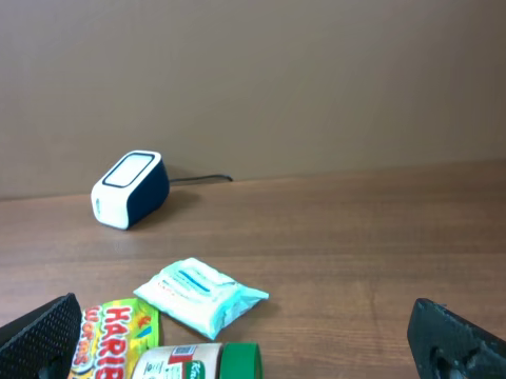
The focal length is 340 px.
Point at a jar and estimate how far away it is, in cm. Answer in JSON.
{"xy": [207, 361], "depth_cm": 22.2}
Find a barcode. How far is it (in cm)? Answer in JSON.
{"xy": [182, 351], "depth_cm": 23.3}
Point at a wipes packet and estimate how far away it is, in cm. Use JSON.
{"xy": [203, 299], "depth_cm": 33.3}
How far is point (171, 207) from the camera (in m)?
0.580
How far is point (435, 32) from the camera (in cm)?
48.9
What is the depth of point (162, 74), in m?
0.570
